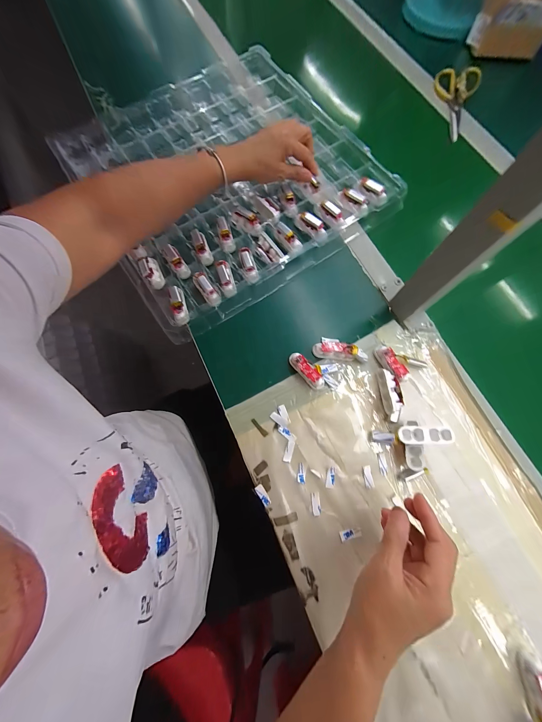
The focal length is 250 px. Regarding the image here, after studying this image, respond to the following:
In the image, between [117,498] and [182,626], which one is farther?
[182,626]

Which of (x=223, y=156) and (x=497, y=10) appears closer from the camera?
(x=223, y=156)

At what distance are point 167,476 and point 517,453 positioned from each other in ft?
1.590

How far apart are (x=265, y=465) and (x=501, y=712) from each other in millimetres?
349

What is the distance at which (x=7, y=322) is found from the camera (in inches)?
7.80

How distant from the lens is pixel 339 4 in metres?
1.034

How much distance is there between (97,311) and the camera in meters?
0.868

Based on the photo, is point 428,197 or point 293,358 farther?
point 428,197

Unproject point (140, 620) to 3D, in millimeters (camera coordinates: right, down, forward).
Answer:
(-111, 221, 211)

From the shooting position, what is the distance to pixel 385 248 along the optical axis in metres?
0.852

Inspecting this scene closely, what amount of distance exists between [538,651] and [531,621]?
2.4 centimetres

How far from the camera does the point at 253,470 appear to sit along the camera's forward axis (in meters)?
0.326

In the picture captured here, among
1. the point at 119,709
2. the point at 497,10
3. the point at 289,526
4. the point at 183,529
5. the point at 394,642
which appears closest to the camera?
the point at 119,709

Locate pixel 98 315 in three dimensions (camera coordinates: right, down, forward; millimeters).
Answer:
(-614, -164, 882)

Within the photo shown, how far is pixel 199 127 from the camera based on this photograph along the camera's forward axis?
50.8 centimetres

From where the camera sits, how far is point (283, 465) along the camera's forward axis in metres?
0.328

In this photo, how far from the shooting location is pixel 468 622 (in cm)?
28.4

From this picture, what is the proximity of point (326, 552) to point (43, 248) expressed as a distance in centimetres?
43.9

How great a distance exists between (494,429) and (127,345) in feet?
3.706

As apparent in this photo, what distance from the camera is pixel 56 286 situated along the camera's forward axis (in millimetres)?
241

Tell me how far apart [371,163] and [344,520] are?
1.852 feet

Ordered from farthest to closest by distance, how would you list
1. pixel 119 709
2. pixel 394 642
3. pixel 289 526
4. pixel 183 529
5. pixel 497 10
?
pixel 497 10
pixel 183 529
pixel 289 526
pixel 394 642
pixel 119 709

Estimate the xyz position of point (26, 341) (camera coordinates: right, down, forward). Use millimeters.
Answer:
(-202, -16, 205)
